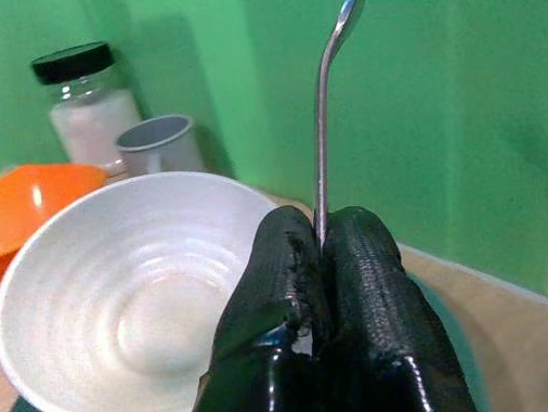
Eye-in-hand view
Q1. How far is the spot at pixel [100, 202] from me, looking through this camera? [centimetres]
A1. 28.2

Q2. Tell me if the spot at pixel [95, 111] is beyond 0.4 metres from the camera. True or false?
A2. True.

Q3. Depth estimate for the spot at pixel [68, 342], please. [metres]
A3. 0.244

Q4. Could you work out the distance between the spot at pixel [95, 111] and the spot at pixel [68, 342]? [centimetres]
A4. 34.7

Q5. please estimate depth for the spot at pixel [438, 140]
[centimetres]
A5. 25.5

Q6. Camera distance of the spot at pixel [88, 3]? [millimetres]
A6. 563

